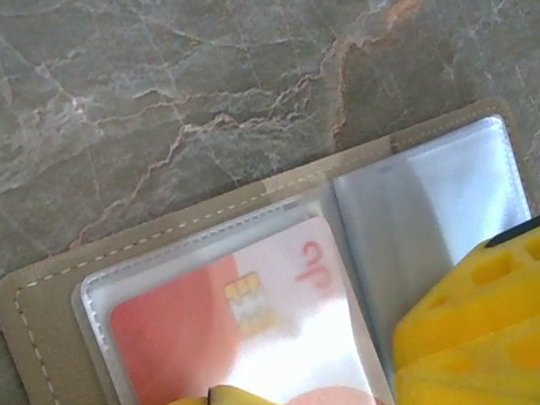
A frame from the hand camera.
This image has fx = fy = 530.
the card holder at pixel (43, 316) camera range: 8.5 centimetres.
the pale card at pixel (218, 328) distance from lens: 10.3 centimetres.
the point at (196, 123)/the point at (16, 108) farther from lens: The point at (196, 123).
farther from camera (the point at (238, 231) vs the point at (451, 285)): The point at (451, 285).
